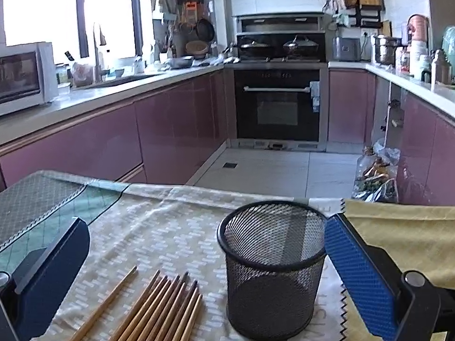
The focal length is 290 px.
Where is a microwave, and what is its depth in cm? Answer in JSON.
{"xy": [15, 75], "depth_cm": 88.1}
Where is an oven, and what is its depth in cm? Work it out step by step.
Pixel: (278, 103)
Endpoints: (235, 105), (324, 109)
Apparent span = sqrt((324 - 235)^2 + (109 - 105)^2) = 89 px
True span: about 78.1 cm
Depth = focal length * true span / apparent span = 290 * 78.1 / 89 = 254.5 cm
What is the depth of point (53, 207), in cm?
43.7
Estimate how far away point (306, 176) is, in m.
2.047
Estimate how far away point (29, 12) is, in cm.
135.8
